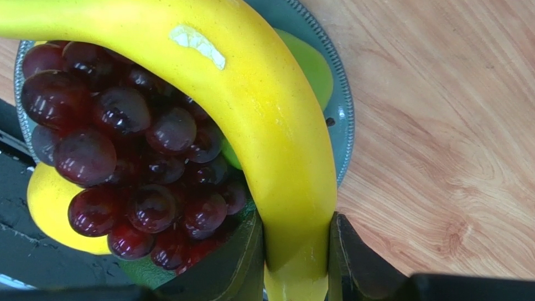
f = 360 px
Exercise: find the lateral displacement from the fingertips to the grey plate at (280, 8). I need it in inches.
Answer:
left: 0.3 inches
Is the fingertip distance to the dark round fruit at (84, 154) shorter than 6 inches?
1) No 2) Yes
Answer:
2
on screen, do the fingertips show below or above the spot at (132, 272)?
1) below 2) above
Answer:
2
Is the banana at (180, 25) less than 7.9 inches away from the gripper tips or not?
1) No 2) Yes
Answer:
2
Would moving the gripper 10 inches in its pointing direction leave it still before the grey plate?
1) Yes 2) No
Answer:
2
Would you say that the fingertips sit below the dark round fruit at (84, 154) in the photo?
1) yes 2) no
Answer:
1
